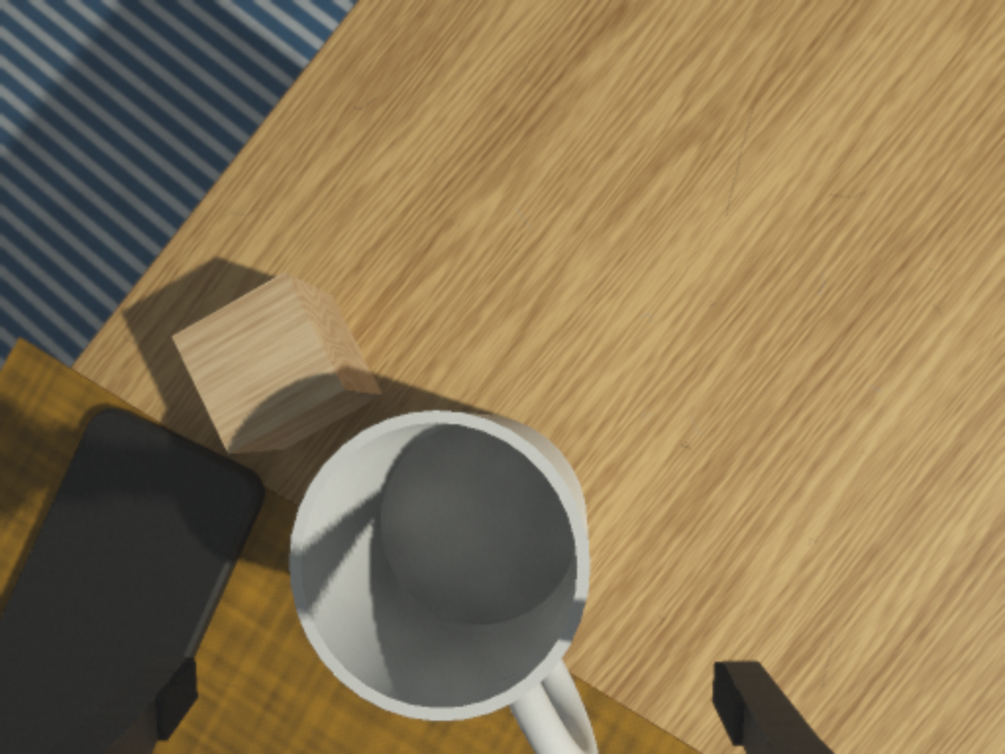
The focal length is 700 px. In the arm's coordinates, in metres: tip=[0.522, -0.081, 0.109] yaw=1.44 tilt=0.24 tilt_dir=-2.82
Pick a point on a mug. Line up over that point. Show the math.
Mug: pixel (448, 572)
Where the gripper would land: (503, 579)
Error right in the picture: about -0.018 m
Error up in the picture: about 0.002 m
Picture right, in the arm's axes = (cos(yaw), sin(yaw)) = (cos(1.44), sin(1.44)) = (0.130, 0.991)
Picture up, in the arm's axes = (-sin(yaw), cos(yaw)) = (-0.991, 0.130)
Move = error right * picture right + error up * picture up = -0.018 * (0.130, 0.991) + 0.002 * (-0.991, 0.130) = (-0.004, -0.018) m
Goal = tip + move = (0.522, -0.081) + (-0.004, -0.018) = (0.518, -0.099) m
Distance to move = sqrt((-0.004)^2 + (-0.018)^2) = 0.018 m
Lined up before the move (within 0.02 m)? 0.018 < 0.02, so yes
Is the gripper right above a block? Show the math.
Block: pixel (275, 366)
Where the gripper would land: (503, 579)
Error right in the picture: about -0.067 m
Error up in the picture: about 0.071 m
Picture right, in the arm's axes = (cos(yaw), sin(yaw)) = (cos(1.44), sin(1.44)) = (0.130, 0.991)
Picture up, in the arm's axes = (-sin(yaw), cos(yaw)) = (-0.991, 0.130)
Move = error right * picture right + error up * picture up = -0.067 * (0.130, 0.991) + 0.071 * (-0.991, 0.130) = (-0.079, -0.057) m
Goal = tip + move = (0.522, -0.081) + (-0.079, -0.057) = (0.443, -0.138) m
Distance to move = sqrt((-0.079)^2 + (-0.057)^2) = 0.097 m
Lined up (within 0.02 m)? 0.097 >= 0.02, so no
